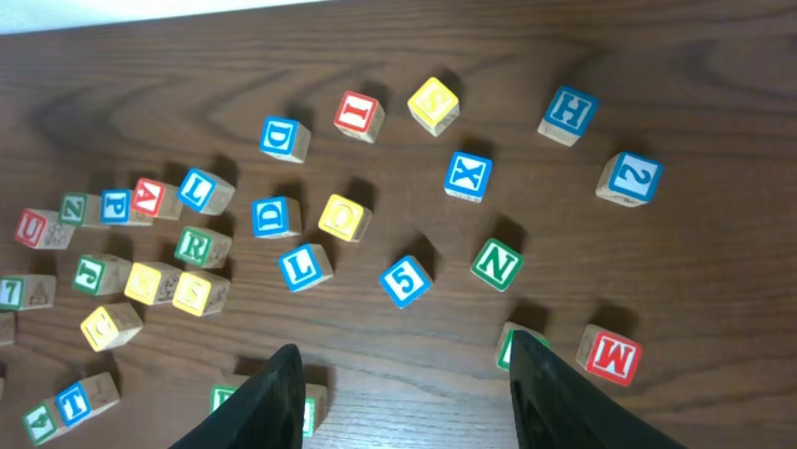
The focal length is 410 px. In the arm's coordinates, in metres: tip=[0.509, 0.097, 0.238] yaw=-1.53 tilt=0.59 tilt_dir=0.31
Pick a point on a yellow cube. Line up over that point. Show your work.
Yellow cube: at (344, 220)
Spot straight below the gripper: (448, 306)
Gap right in the image ~ -0.079 m
Gap up in the image ~ 0.067 m
Image right, in the arm's axes = (cos(yaw), sin(yaw)) = (cos(-1.53), sin(-1.53)) = (0.041, -0.999)
Image up, in the arm's axes = (-sin(yaw), cos(yaw)) = (0.999, 0.041)
Move = gap right * image right + gap up * image up = -0.079 * (0.041, -0.999) + 0.067 * (0.999, 0.041) = (0.064, 0.082) m
New position = tip + move = (0.509, 0.097) + (0.064, 0.082) = (0.573, 0.179) m
Distance to move = sqrt(0.064**2 + 0.082**2) = 0.104 m
Already lined up (within 0.02 m)? 0.104 >= 0.02, so no
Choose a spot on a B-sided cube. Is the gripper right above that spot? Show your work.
B-sided cube: at (631, 172)
Spot straight below the gripper: (448, 306)
Gap right in the image ~ 0.133 m
Gap up in the image ~ 0.097 m
Image right, in the arm's axes = (cos(yaw), sin(yaw)) = (cos(-1.53), sin(-1.53)) = (0.041, -0.999)
Image up, in the arm's axes = (-sin(yaw), cos(yaw)) = (0.999, 0.041)
Move = gap right * image right + gap up * image up = 0.133 * (0.041, -0.999) + 0.097 * (0.999, 0.041) = (0.102, -0.129) m
New position = tip + move = (0.509, 0.097) + (0.102, -0.129) = (0.611, -0.032) m
Distance to move = sqrt(0.102**2 + (-0.129)**2) = 0.164 m
Lined up (within 0.02 m)? 0.164 >= 0.02, so no
